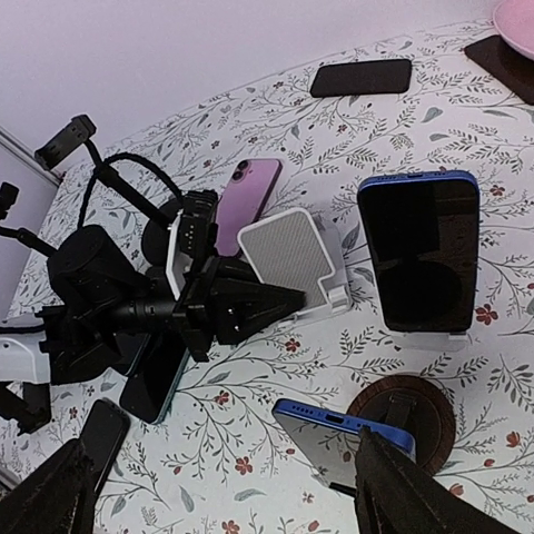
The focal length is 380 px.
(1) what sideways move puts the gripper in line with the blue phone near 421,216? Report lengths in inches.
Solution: 4.4 inches right
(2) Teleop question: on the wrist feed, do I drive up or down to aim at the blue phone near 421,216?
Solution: up
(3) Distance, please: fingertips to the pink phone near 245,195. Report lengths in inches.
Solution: roughly 16.0 inches
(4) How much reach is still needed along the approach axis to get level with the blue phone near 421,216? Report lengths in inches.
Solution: roughly 4.8 inches
